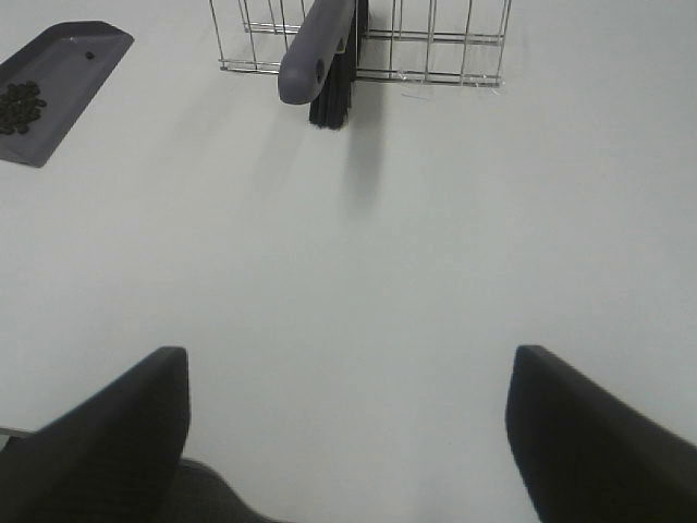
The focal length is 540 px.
Operator: Distance of the dustpan @ (65, 93) from the lens?
Robot: 57.4cm
Operator: Estimate the camera's range to the coffee bean @ (19, 106).
Robot: 55.9cm
Operator: Does the brush @ (321, 49) sit beyond the 60cm mark from the camera? (Y/N)
Robot: N
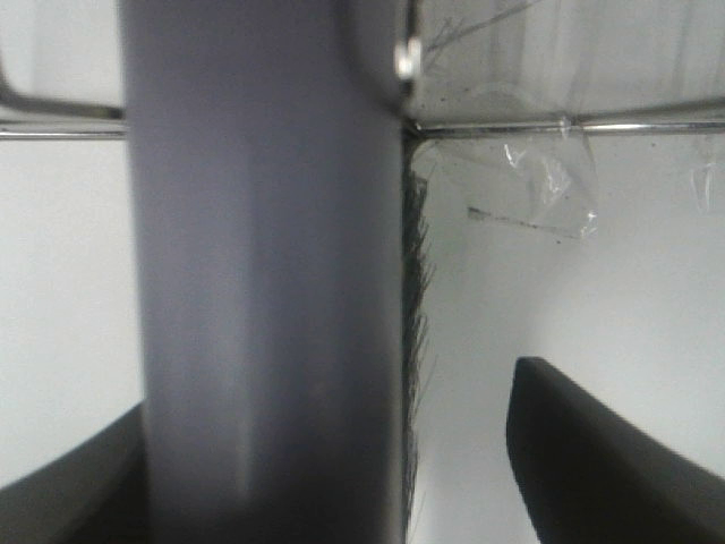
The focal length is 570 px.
Operator: Distance of pixel (634, 135) from the lens?
Robot: 14.5cm
Operator: Estimate the camera's range to pixel (130, 515).
Robot: 7.0cm
Operator: Does pixel (103, 477) sit beyond the 20cm mark from the camera? (Y/N)
Robot: N
